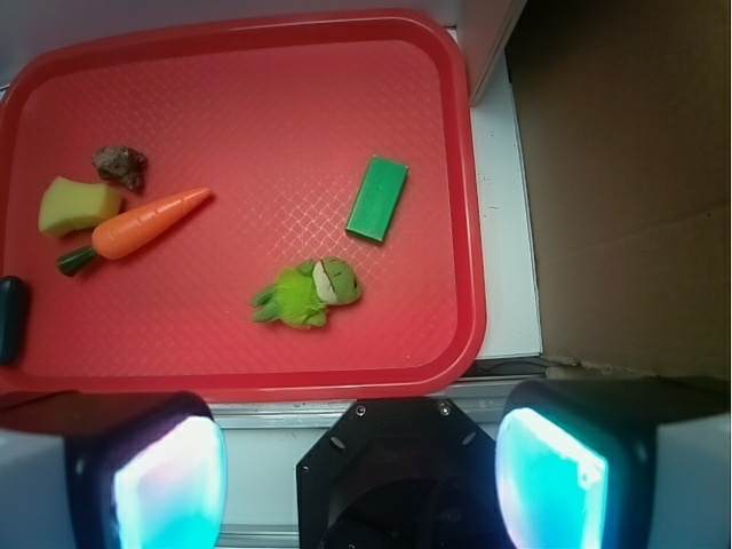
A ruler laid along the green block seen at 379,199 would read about 6 centimetres.
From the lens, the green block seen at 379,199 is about 29 centimetres away.
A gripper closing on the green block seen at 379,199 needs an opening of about 3 centimetres.
